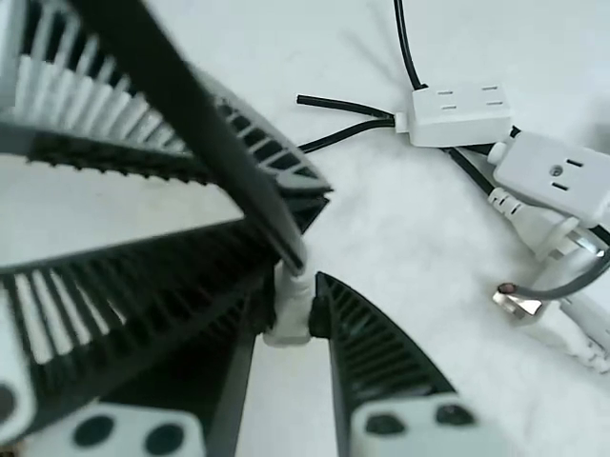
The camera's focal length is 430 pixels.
Is it the surface at [113, 440] or the surface at [464, 378] that's closer to the camera? the surface at [113, 440]
At what distance from the camera does the surface at [391, 165] appear? Round it. 25 centimeters
What's the depth to the surface at [218, 338]? Round it. 10 centimeters
Distance of the surface at [406, 26] from the lens? Round it. 31 centimeters
How far is the surface at [240, 30] from where the picture was taken? Round it. 33 centimeters
In this picture, how far from the camera is the surface at [86, 248]? Round it. 24 centimeters
How far is the surface at [86, 248] to the surface at [113, 440]? Round it. 20 centimeters
